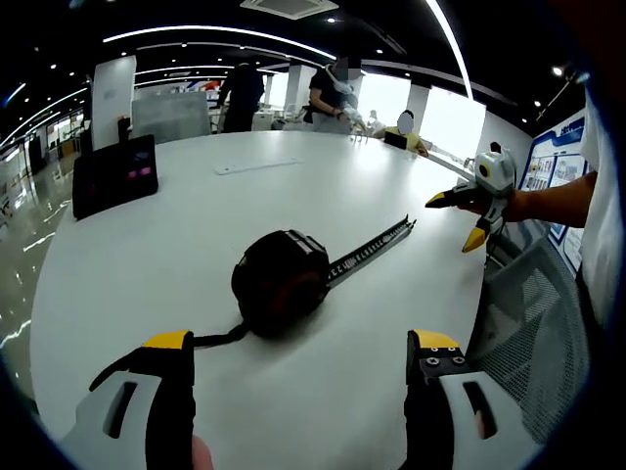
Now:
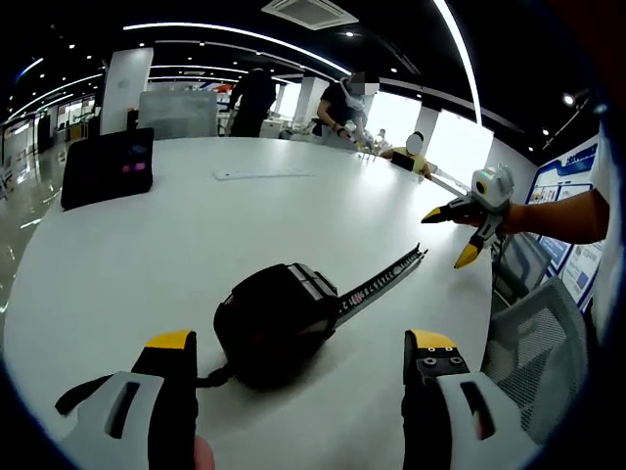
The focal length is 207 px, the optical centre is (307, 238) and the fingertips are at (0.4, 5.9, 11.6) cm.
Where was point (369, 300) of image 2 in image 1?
[361, 264]
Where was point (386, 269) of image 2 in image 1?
[376, 238]
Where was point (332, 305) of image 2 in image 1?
[321, 259]
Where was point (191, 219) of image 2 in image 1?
[200, 212]
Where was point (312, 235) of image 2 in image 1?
[309, 214]
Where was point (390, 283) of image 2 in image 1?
[380, 250]
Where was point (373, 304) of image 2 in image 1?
[364, 268]
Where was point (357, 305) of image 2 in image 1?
[350, 268]
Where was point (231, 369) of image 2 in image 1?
[246, 326]
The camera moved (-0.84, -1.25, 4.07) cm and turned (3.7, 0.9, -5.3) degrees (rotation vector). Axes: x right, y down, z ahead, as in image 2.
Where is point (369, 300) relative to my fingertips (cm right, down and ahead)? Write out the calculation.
Same point in image 1: (361, 264)
Lens distortion: too large to triangulate
Depth ≈ 23.3 cm
Right of the camera ≈ 7.4 cm
Down from the camera ≈ 7.4 cm
Offset = (right, down, depth) - fingertips = (7.4, 7.4, 23.3) - (0.4, 5.9, 11.6) = (7.0, 1.5, 11.7) cm
Is that point where the fingertips would close? no
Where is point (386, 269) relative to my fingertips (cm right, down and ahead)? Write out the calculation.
Same point in image 1: (376, 238)
Lens distortion: too large to triangulate
Depth ≈ 27.5 cm
Right of the camera ≈ 11.2 cm
Down from the camera ≈ 4.4 cm
Offset = (right, down, depth) - fingertips = (11.2, 4.4, 27.5) - (0.4, 5.9, 11.6) = (10.8, -1.5, 15.9) cm
Is that point where the fingertips would close? no
